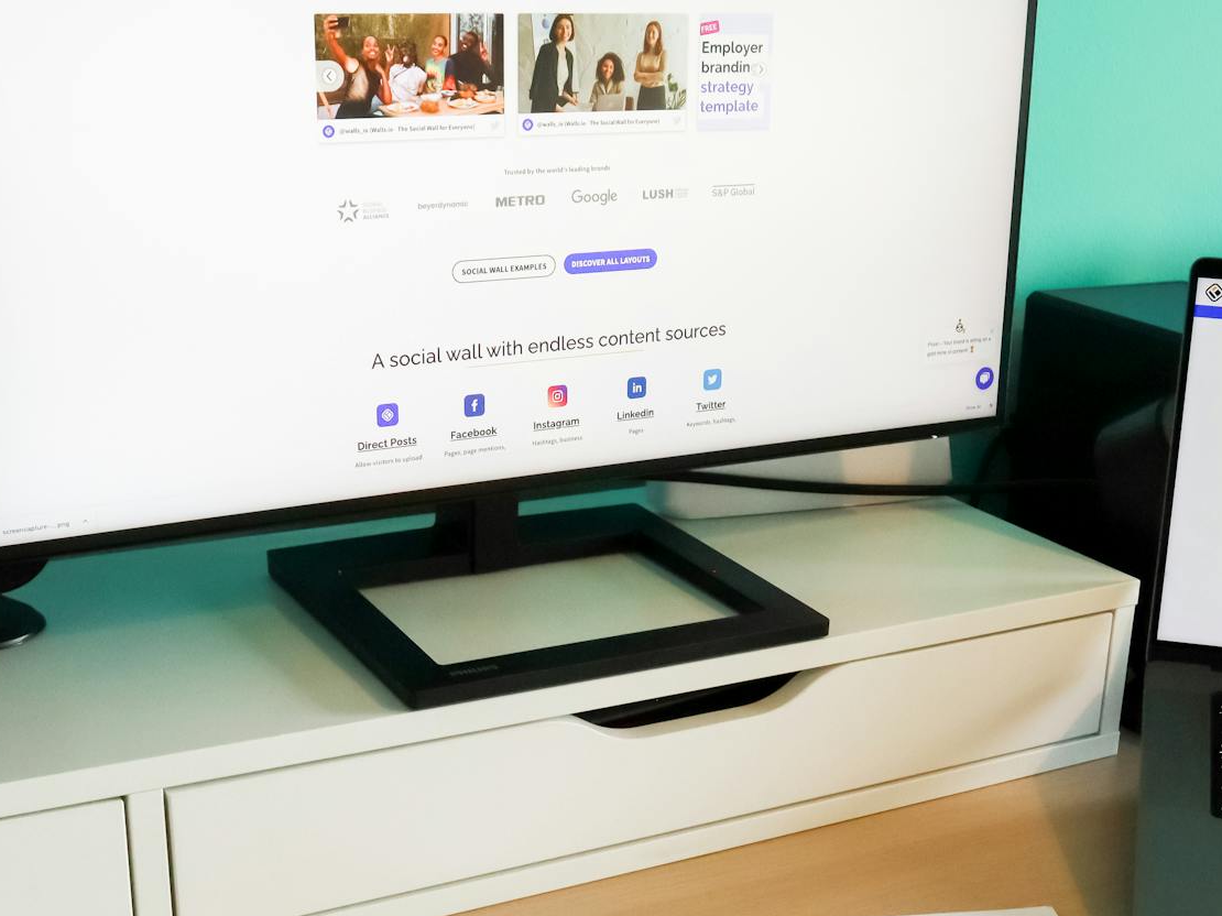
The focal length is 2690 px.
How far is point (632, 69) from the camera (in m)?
1.22
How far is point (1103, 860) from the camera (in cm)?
130.6
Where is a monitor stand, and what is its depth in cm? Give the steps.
Position in the image: (531, 546)
Opposite edges: (269, 571), (822, 618)
Size in pixels = sqrt((822 - 269)**2 + (618 - 571)**2) = 555 px
Physical size ~ 26.5 cm
Distance from the camera = focal length * physical size / size in pixels = 2690 * 26.5 / 555 = 128.4 cm
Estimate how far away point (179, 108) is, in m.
1.11
